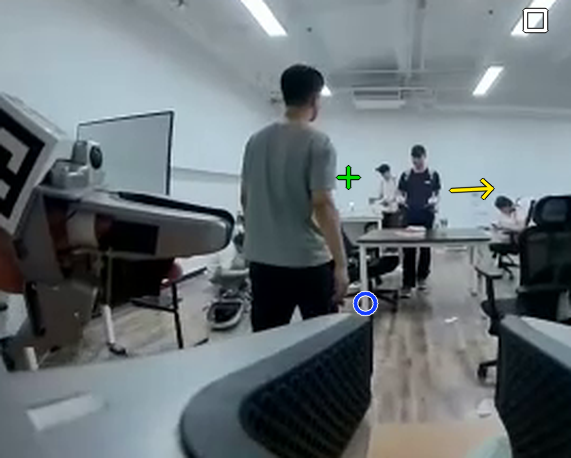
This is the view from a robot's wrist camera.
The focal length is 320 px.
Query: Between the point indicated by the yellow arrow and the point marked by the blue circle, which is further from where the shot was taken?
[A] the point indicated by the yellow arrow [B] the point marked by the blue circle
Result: [A] the point indicated by the yellow arrow
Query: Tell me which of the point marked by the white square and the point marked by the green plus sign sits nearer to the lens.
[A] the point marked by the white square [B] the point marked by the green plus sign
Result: [A] the point marked by the white square
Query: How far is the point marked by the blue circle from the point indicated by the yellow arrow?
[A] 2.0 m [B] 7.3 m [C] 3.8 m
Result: [C] 3.8 m
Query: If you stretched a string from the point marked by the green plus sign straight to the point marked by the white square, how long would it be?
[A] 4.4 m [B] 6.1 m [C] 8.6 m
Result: [A] 4.4 m
